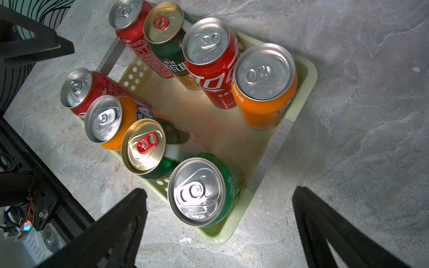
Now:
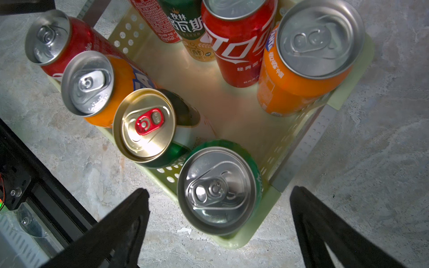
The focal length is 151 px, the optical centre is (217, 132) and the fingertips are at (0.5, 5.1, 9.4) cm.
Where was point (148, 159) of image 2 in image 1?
[146, 172]
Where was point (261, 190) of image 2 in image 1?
[233, 190]
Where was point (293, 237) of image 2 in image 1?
[283, 241]
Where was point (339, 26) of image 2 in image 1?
[278, 61]
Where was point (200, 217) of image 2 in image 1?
[185, 214]
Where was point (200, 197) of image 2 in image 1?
[185, 198]
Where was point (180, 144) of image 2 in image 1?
[171, 158]
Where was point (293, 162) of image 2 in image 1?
[262, 166]
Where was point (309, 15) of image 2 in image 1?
[256, 57]
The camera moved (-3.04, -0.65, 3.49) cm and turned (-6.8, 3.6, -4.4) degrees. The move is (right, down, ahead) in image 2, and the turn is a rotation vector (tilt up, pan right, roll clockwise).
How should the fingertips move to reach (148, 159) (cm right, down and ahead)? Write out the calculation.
Same point in image 1: (146, 172)
Lens distortion: small
Corrected for the turn = (146, 172) rotated by (6.8, -3.6, 4.4) degrees = (134, 148)
Disparity in x = 134 − 148 = -14 px
Pixels from centre = 134 − 217 = -83 px
Depth = (focal length × move right − pixels from centre × move ahead) ÷ disparity = (151 × (-3.04) − (-83) × 3.49) ÷ (-14) = (-459.04 − (-289.67)) ÷ (-14) = -169.37 ÷ (-14) = 12.1 cm
Right of the camera = (x − centre x) × depth ÷ focal length = (148 − 217) × 12.1 ÷ 151 = -5.5 cm
Down from the camera = (y − centre y) × depth ÷ focal length = (159 − 132) × 12.1 ÷ 151 = 2.2 cm
Offset = (right, down, depth) − fingertips = (-5.5, 2.2, 12.1) − (0.5, 5.1, 9.4) = (-6.0, -2.9, 2.7) cm
If I closed now, would that point be between the fingertips? no
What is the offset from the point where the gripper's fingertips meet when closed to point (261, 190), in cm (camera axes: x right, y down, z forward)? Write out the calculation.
Same point in image 1: (233, 190)
Lens distortion: small
Corrected for the turn = (233, 190) rotated by (6.8, -3.6, 4.4) degrees = (219, 171)
Disparity in x = 219 − 261 = -42 px
Pixels from centre = 219 − 217 = 2 px
Depth = (focal length × move right − pixels from centre × move ahead) ÷ disparity = (151 × (-3.04) − 2 × 3.49) ÷ (-42) = (-459.04 − 6.98) ÷ (-42) = -466.02 ÷ (-42) = 11.1 cm
Right of the camera ≈ 3.2 cm
Down from the camera ≈ 4.0 cm
Offset = (right, down, depth) − fingertips = (3.2, 4.0, 11.1) − (0.5, 5.1, 9.4) = (2.7, -1.1, 1.7) cm
If I closed now, would that point be between the fingertips? no
